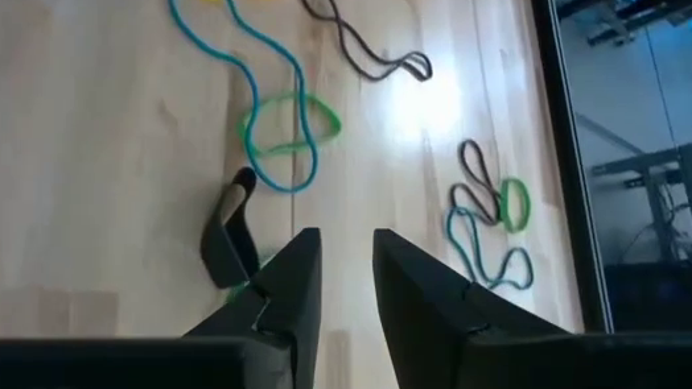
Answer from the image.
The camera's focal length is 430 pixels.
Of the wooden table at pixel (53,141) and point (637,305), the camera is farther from point (637,305).
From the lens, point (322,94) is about twenty-eight centimetres away.
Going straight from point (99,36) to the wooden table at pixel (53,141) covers six centimetres.
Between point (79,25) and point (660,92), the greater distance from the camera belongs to point (660,92).
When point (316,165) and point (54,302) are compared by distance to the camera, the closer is point (54,302).
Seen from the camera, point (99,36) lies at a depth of nineteen centimetres.
